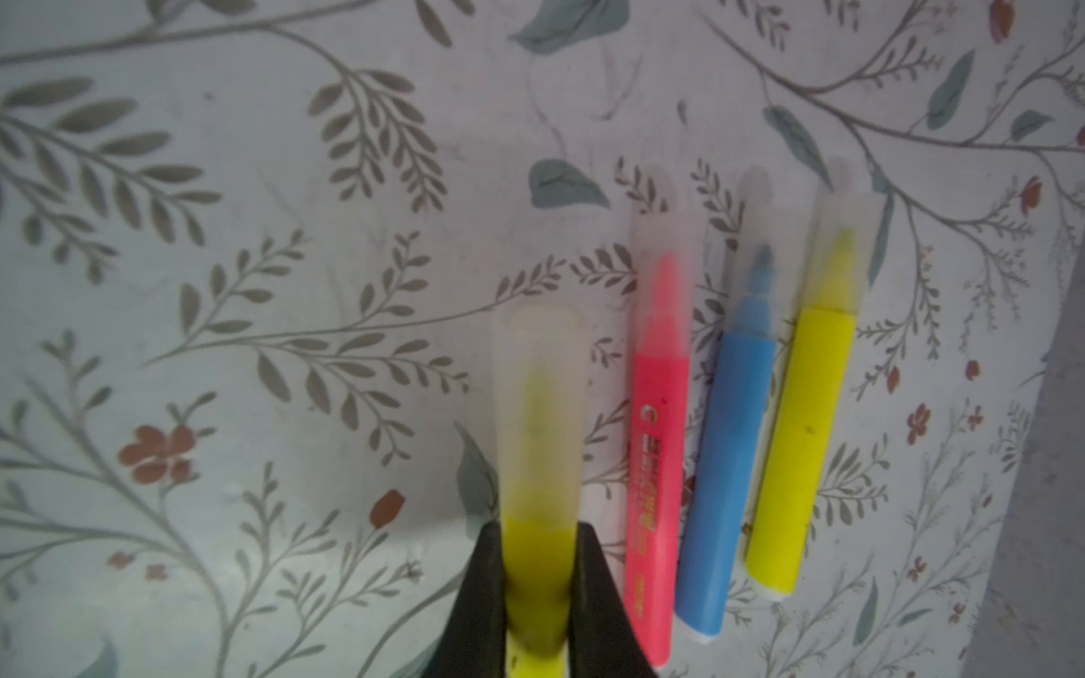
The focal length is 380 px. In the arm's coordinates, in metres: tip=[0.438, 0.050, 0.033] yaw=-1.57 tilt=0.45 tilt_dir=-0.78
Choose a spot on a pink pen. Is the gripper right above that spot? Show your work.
Pink pen: at (655, 469)
Spot straight below the gripper: (534, 545)
Error right in the picture ≈ 0.038 m
Error up in the picture ≈ 0.010 m
Picture right, in the arm's axes = (cos(yaw), sin(yaw)) = (cos(-1.57), sin(-1.57)) = (0.001, -1.000)
Picture up, in the arm's axes = (-sin(yaw), cos(yaw)) = (1.000, 0.001)
Move = error right × picture right + error up × picture up = 0.038 × (0.001, -1.000) + 0.010 × (1.000, 0.001) = (0.010, -0.038) m
Goal = tip + move = (0.438, 0.050) + (0.010, -0.038) = (0.448, 0.012) m
Distance to move = √(0.010² + (-0.038)²) = 0.039 m
Lined up (within 0.02 m)? 0.039 ≥ 0.02, so no
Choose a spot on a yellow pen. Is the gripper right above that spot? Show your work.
Yellow pen: at (804, 446)
Spot straight below the gripper: (534, 545)
Error right in the picture ≈ 0.095 m
Error up in the picture ≈ 0.009 m
Picture right, in the arm's axes = (cos(yaw), sin(yaw)) = (cos(-1.57), sin(-1.57)) = (0.001, -1.000)
Picture up, in the arm's axes = (-sin(yaw), cos(yaw)) = (1.000, 0.001)
Move = error right × picture right + error up × picture up = 0.095 × (0.001, -1.000) + 0.009 × (1.000, 0.001) = (0.009, -0.095) m
Goal = tip + move = (0.438, 0.050) + (0.009, -0.095) = (0.447, -0.045) m
Distance to move = √(0.009² + (-0.095)²) = 0.095 m
Lined up (within 0.02 m)? 0.095 ≥ 0.02, so no
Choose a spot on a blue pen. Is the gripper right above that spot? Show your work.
Blue pen: at (732, 457)
Spot straight below the gripper: (534, 545)
Error right in the picture ≈ 0.065 m
Error up in the picture ≈ 0.009 m
Picture right, in the arm's axes = (cos(yaw), sin(yaw)) = (cos(-1.57), sin(-1.57)) = (0.001, -1.000)
Picture up, in the arm's axes = (-sin(yaw), cos(yaw)) = (1.000, 0.001)
Move = error right × picture right + error up × picture up = 0.065 × (0.001, -1.000) + 0.009 × (1.000, 0.001) = (0.009, -0.065) m
Goal = tip + move = (0.438, 0.050) + (0.009, -0.065) = (0.447, -0.015) m
Distance to move = √(0.009² + (-0.065)²) = 0.066 m
Lined up (within 0.02 m)? 0.066 ≥ 0.02, so no
